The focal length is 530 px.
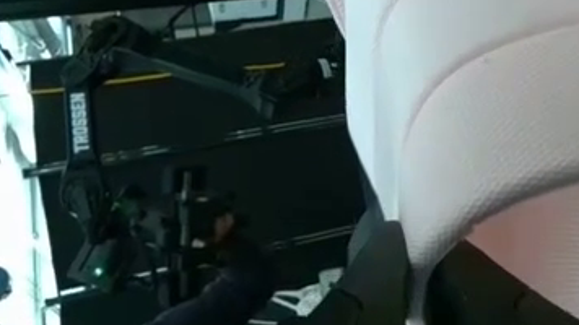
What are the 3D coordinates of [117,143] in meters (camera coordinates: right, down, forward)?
(-0.773, -0.088, 2.544)

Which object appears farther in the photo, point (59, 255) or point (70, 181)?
point (59, 255)

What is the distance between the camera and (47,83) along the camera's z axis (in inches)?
96.79

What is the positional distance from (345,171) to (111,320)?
3.890ft

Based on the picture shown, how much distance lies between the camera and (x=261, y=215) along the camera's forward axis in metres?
2.40

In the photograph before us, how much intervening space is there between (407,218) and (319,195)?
2.38 metres

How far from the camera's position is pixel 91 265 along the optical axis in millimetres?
722

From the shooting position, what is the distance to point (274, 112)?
0.85 meters

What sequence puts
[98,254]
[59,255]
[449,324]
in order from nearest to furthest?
[449,324] < [98,254] < [59,255]

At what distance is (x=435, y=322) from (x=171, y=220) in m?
0.70

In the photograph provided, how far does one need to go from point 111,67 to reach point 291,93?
0.27 metres

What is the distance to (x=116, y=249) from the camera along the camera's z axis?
2.434 ft

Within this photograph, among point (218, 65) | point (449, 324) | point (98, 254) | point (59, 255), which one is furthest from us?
point (59, 255)

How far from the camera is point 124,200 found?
76.8cm

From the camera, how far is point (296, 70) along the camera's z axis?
33.81 inches

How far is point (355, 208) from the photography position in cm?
242.7

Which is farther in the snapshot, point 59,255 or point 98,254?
point 59,255

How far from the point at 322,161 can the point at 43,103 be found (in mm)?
1265

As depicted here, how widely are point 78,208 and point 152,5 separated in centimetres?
30.0

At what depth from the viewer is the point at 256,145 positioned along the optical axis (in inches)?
102.48

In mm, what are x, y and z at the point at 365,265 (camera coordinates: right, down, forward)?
(12, 16, 82)

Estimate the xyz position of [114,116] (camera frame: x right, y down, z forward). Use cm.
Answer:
(-81.3, -22.1, 262.2)
